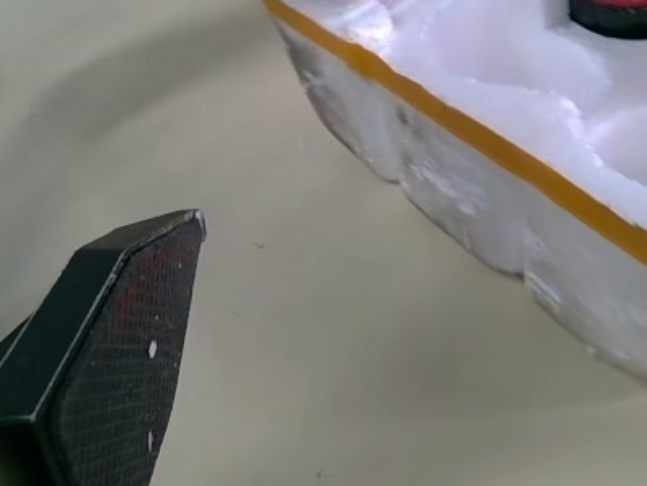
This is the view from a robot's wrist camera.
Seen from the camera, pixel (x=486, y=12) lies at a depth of 260 millimeters.
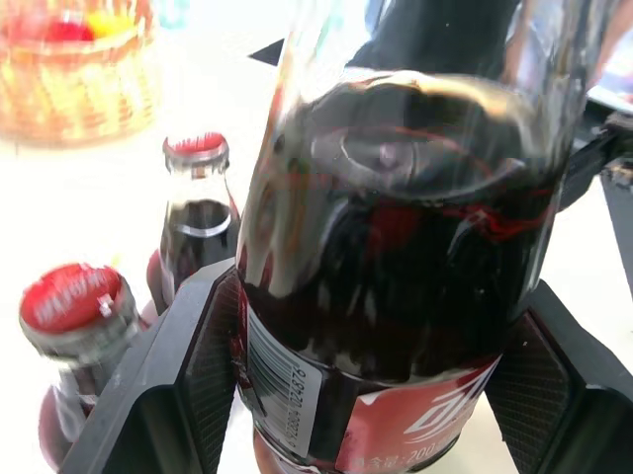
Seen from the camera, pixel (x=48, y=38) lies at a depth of 404 millimeters.
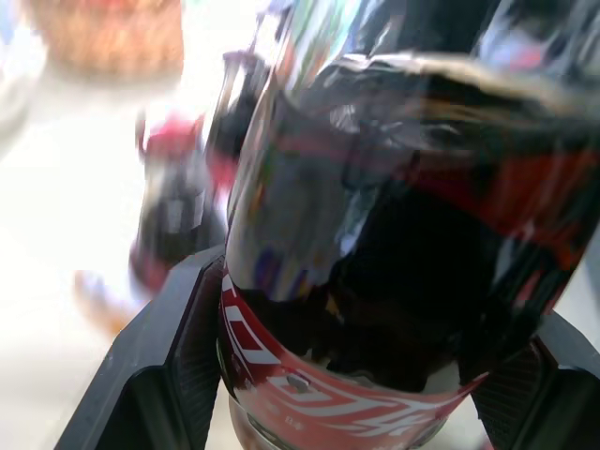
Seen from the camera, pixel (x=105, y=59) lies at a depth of 460 millimeters.
